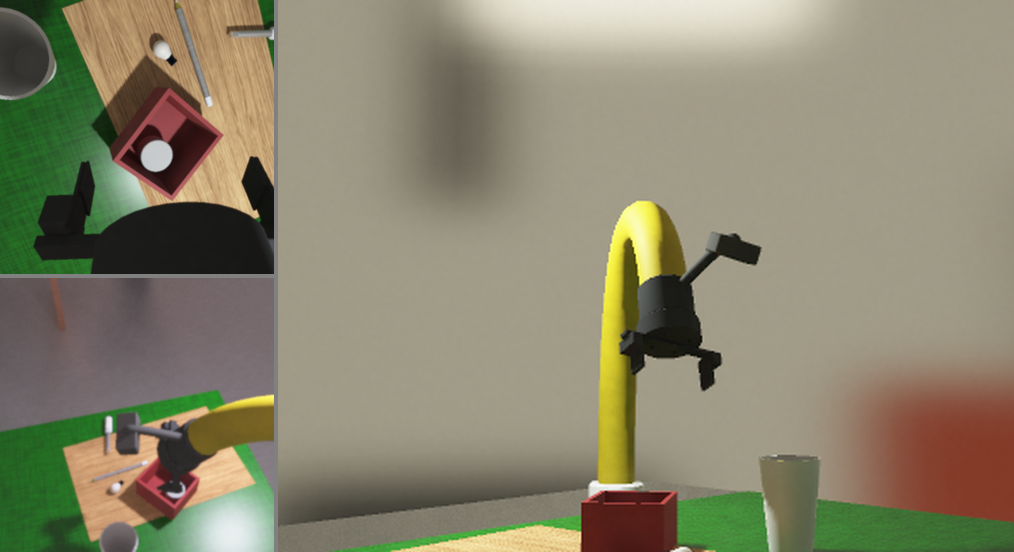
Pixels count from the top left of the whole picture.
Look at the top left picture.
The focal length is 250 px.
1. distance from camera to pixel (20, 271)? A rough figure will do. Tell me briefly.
It's about 365 millimeters away.
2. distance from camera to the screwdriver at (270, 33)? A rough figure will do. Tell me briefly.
It's about 342 millimeters away.
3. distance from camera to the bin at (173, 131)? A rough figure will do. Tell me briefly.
It's about 358 millimeters away.
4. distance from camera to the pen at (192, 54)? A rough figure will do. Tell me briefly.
It's about 334 millimeters away.
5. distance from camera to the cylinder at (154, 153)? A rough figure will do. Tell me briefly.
It's about 326 millimeters away.
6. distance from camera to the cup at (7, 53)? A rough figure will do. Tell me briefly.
It's about 281 millimeters away.
